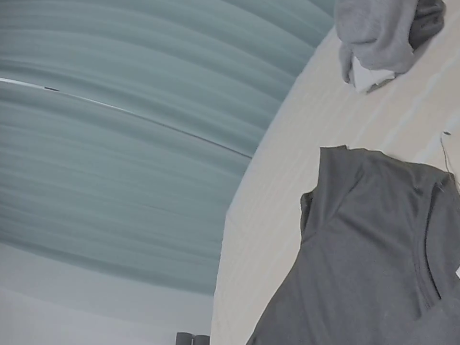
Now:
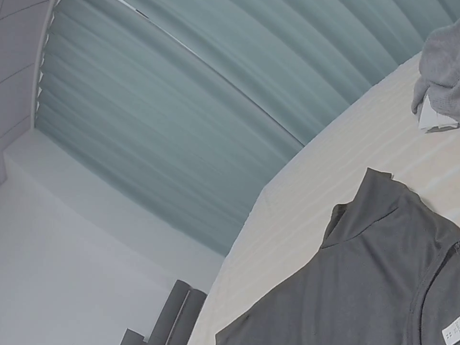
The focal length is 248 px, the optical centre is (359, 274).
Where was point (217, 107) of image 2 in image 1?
[154, 151]
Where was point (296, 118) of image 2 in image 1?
[235, 133]
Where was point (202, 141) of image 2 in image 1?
[151, 190]
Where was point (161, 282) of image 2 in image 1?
[162, 341]
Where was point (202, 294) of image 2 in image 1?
[205, 337]
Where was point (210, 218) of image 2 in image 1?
[187, 261]
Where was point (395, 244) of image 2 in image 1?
[374, 208]
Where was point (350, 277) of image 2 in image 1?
[341, 258]
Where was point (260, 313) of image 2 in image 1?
[265, 330]
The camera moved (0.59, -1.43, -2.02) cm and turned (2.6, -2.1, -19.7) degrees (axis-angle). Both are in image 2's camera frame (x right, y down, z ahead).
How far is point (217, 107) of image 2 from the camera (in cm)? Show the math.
Match in image 1: (154, 151)
Lens distortion: too large to triangulate
Depth by eye ≈ 128.0 cm
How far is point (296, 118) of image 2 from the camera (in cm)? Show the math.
Match in image 1: (235, 133)
Lens distortion: too large to triangulate
Depth by eye ≈ 136.9 cm
